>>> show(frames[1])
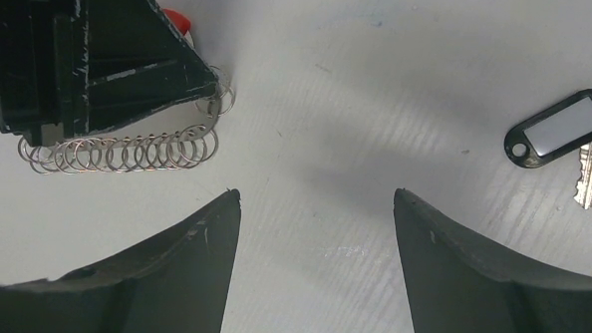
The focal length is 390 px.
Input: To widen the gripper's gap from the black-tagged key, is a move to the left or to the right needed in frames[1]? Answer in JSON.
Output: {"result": "left"}
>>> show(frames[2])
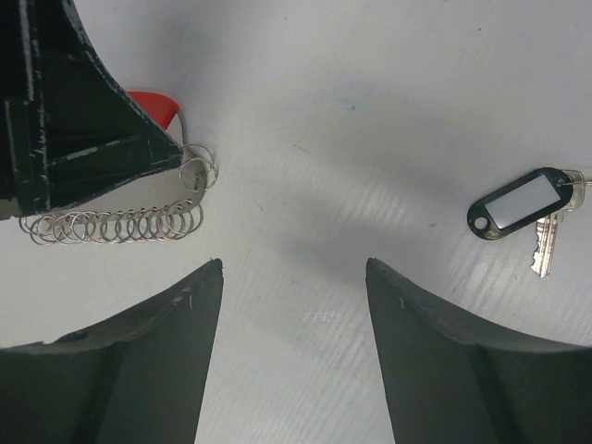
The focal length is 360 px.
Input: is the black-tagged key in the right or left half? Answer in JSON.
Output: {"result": "right"}
